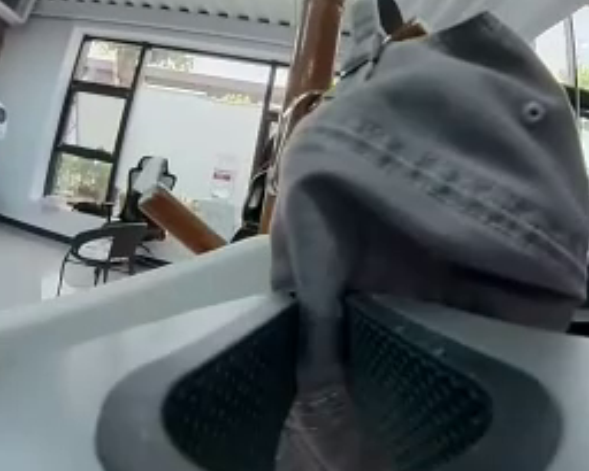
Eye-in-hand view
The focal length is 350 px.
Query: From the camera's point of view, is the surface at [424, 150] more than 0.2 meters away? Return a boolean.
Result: False
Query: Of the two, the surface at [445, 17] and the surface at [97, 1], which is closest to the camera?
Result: surface at [445, 17]
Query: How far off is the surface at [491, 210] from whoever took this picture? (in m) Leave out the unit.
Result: 0.10
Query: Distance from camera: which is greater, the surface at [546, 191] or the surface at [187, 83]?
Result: surface at [187, 83]
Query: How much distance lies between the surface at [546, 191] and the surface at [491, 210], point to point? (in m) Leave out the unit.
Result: 0.02
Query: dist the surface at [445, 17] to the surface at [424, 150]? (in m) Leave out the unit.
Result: 3.45
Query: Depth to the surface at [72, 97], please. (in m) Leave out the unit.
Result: 3.72
